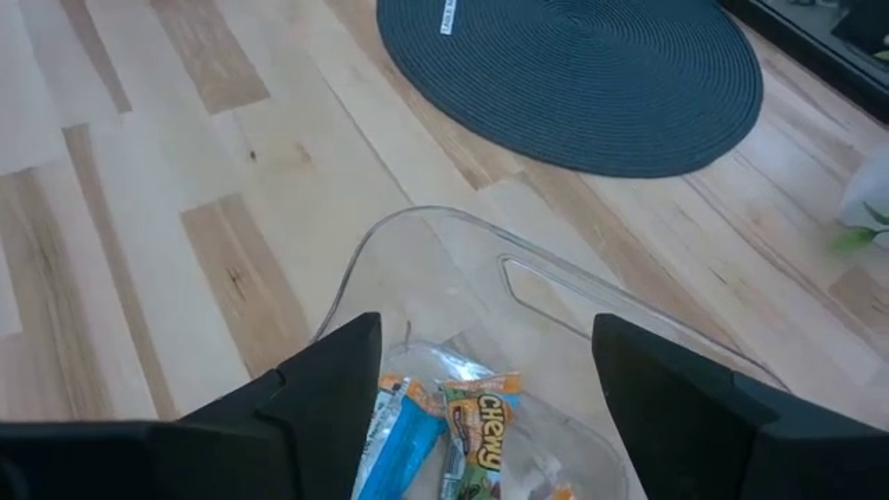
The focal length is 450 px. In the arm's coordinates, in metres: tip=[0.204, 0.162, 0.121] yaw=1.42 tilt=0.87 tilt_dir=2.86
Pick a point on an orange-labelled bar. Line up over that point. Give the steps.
Orange-labelled bar: at (479, 431)
Going straight down, the gripper lands at: (428, 416)
Error right in the image ~ 0.023 m
Error up in the image ~ -0.008 m
Image right, in the arm's axes = (cos(yaw), sin(yaw)) = (cos(1.42), sin(1.42)) = (0.150, 0.989)
Image up, in the arm's axes = (-sin(yaw), cos(yaw)) = (-0.989, 0.150)
Move = error right * image right + error up * image up = 0.023 * (0.150, 0.989) + (-0.008) * (-0.989, 0.150) = (0.011, 0.022) m
Goal = tip + move = (0.204, 0.162) + (0.011, 0.022) = (0.215, 0.184) m
Distance to move = sqrt(0.011**2 + 0.022**2) = 0.025 m
Lined up already (within 0.02 m)? 0.025 >= 0.02, so no
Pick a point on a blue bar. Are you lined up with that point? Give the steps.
Blue bar: at (404, 438)
Going straight down, the gripper lands at: (428, 416)
Error right in the image ~ -0.012 m
Error up in the image ~ -0.011 m
Image right, in the arm's axes = (cos(yaw), sin(yaw)) = (cos(1.42), sin(1.42)) = (0.150, 0.989)
Image up, in the arm's axes = (-sin(yaw), cos(yaw)) = (-0.989, 0.150)
Move = error right * image right + error up * image up = -0.012 * (0.150, 0.989) + (-0.011) * (-0.989, 0.150) = (0.009, -0.014) m
Goal = tip + move = (0.204, 0.162) + (0.009, -0.014) = (0.213, 0.148) m
Distance to move = sqrt(0.009**2 + (-0.014)**2) = 0.017 m
Lined up (within 0.02 m)? 0.017 < 0.02, so yes
